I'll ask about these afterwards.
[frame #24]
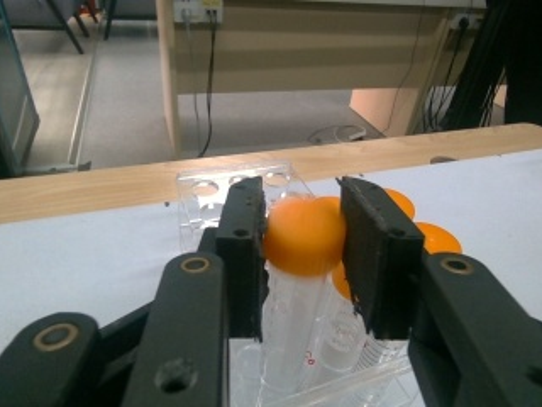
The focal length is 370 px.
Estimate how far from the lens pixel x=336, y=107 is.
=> 234 centimeters
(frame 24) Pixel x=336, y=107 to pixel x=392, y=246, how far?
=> 237 centimeters
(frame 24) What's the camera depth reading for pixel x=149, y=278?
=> 25 centimeters
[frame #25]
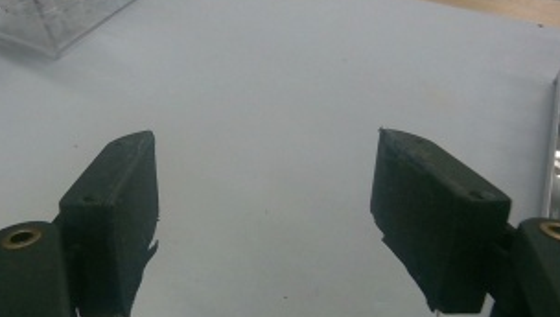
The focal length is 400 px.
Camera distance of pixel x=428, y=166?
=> 9 centimeters
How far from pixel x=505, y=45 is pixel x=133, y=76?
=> 28 centimeters
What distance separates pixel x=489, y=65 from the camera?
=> 31 centimeters
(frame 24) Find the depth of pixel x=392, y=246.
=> 8 centimeters
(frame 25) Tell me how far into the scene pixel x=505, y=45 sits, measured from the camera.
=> 32 centimeters
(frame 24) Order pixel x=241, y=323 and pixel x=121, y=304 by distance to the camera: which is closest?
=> Pixel x=241, y=323
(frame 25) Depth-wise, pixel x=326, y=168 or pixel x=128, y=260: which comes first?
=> Pixel x=128, y=260
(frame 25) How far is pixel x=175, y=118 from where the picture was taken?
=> 26 centimeters
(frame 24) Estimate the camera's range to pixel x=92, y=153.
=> 165 centimeters
